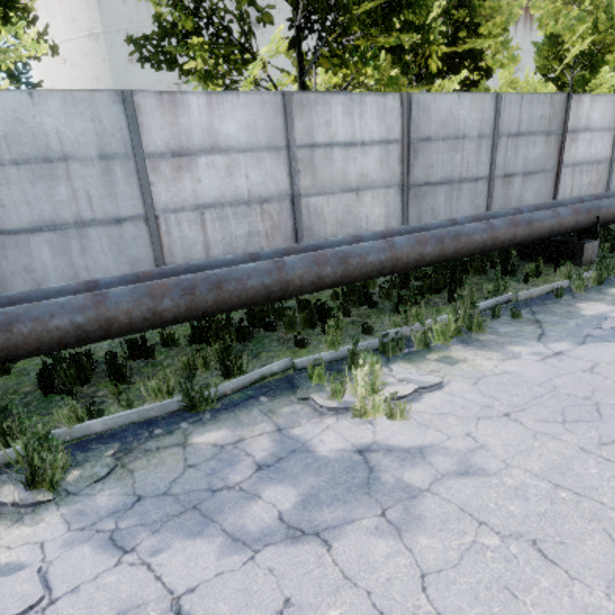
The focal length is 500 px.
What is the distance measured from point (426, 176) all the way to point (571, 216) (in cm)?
330

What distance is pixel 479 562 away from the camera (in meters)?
3.07

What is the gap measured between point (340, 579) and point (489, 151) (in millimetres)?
12189

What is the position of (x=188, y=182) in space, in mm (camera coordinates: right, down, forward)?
(-2054, -2104, 9193)

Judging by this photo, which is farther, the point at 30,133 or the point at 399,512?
the point at 30,133

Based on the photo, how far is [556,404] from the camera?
5.08 metres

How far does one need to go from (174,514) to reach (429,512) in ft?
6.59

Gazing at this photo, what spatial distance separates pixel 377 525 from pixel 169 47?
1096cm

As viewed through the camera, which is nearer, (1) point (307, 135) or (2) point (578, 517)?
(2) point (578, 517)

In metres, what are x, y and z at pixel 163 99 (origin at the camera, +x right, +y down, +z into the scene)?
(-2.32, -3.29, 8.77)

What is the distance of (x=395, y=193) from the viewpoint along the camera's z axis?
1174 cm

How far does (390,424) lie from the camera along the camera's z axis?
4949mm

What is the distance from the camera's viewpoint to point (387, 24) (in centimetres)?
1230

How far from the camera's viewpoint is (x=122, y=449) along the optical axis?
4909mm

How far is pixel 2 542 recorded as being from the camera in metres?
3.69

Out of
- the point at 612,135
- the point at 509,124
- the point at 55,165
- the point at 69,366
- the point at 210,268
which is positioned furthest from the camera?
the point at 612,135

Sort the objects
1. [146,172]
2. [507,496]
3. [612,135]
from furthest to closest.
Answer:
[612,135] > [146,172] > [507,496]

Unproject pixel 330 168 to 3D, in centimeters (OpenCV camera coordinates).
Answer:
(50, -275, 1072)

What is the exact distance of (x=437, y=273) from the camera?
379 inches

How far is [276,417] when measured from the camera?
5.33 m

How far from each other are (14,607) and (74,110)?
719cm

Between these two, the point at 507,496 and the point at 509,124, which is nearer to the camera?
the point at 507,496

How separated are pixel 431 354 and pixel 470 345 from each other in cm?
65
